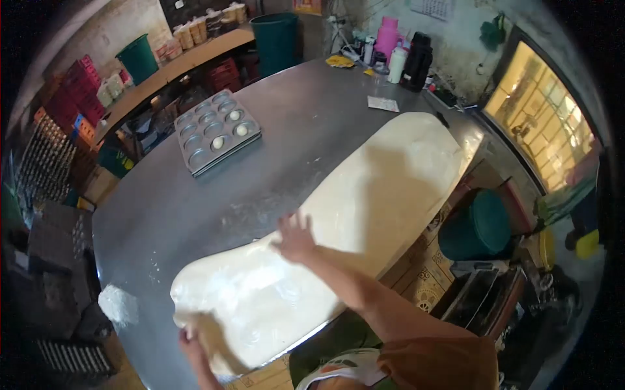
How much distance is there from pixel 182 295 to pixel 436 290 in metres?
1.702

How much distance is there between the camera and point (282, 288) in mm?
560

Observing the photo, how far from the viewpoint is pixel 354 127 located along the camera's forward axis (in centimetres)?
114.0

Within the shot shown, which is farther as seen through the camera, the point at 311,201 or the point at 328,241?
the point at 311,201

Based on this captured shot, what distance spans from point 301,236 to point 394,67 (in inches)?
40.24

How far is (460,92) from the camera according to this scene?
93.3 cm

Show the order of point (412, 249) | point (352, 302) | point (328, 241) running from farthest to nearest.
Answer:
point (412, 249) > point (328, 241) > point (352, 302)

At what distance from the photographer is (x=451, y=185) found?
27.58 inches

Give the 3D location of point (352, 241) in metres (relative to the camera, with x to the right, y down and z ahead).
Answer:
(0.143, 0.134, 0.605)

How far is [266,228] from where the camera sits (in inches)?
25.95

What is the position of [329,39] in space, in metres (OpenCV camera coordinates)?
(0.186, -1.286, 1.240)

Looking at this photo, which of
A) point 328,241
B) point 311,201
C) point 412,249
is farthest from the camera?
point 412,249

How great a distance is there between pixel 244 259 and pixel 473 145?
1309 mm

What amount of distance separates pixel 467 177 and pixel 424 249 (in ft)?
2.340

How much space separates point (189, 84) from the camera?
2033 mm

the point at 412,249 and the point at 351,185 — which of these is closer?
the point at 351,185

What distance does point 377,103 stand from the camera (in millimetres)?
904

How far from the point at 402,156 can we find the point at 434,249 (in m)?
1.082

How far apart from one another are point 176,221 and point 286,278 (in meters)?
0.474

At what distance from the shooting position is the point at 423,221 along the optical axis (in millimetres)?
657

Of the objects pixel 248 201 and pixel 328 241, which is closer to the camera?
pixel 328 241

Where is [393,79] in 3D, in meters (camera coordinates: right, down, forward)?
(0.504, -0.687, 0.931)

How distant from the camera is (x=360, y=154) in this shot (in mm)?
742
